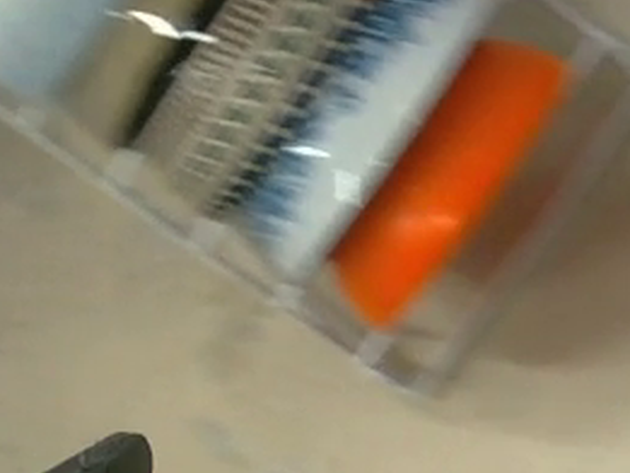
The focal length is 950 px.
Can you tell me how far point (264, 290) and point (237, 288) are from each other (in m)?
0.019

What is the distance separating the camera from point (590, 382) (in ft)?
1.121

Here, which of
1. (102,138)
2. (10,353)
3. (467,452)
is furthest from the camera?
(10,353)

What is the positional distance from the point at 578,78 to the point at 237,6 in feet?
0.540

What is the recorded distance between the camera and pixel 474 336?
377 millimetres

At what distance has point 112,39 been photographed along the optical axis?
286 millimetres

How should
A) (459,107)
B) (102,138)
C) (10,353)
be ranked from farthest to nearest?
(10,353), (102,138), (459,107)

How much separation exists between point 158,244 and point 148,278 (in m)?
0.018

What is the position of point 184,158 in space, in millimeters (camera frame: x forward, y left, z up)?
(301, 39, 23)

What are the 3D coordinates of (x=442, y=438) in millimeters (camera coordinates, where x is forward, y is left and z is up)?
(373, -51, -81)

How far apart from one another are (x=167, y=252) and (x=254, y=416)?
0.367ft

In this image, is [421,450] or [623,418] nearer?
[623,418]

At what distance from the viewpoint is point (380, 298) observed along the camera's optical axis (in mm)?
305

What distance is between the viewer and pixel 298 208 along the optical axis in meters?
0.292

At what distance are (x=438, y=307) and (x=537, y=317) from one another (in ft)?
0.146

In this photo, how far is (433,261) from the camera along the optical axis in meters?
0.287

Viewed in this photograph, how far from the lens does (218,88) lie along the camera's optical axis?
0.283m

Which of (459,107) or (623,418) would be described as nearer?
(459,107)

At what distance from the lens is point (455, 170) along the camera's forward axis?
279mm

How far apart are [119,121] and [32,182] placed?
1.030ft

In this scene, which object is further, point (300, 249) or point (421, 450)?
point (421, 450)

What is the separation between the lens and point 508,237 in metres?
0.382

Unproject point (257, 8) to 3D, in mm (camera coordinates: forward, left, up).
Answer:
(278, 15, 63)
